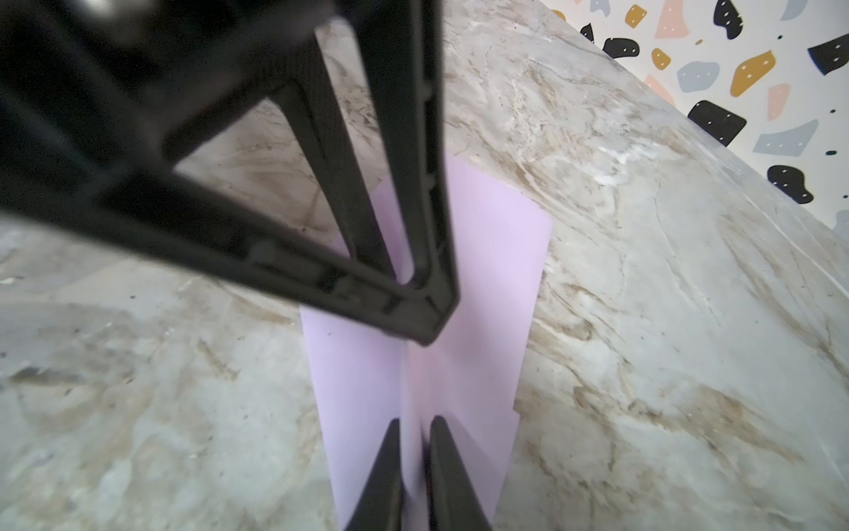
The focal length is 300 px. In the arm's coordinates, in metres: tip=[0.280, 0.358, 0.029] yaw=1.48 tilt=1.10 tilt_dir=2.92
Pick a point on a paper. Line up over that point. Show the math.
Paper: pixel (381, 379)
Going straight down, the gripper lands at: (414, 434)
Offset right in the image ≈ -0.010 m
Offset up in the image ≈ 0.018 m
Image right, in the arm's axes = (cos(yaw), sin(yaw)) = (cos(1.48), sin(1.48)) = (0.091, 0.996)
Image up, in the arm's axes = (-sin(yaw), cos(yaw)) = (-0.996, 0.091)
Move = offset right · image right + offset up · image up = -0.010 · (0.091, 0.996) + 0.018 · (-0.996, 0.091) = (-0.019, -0.008) m
Target = tip + move = (0.280, 0.358) + (-0.019, -0.008) = (0.261, 0.350) m
Length of the move = √((-0.019)² + (-0.008)²) = 0.021 m
Lined up already (within 0.02 m)? 0.021 ≥ 0.02, so no
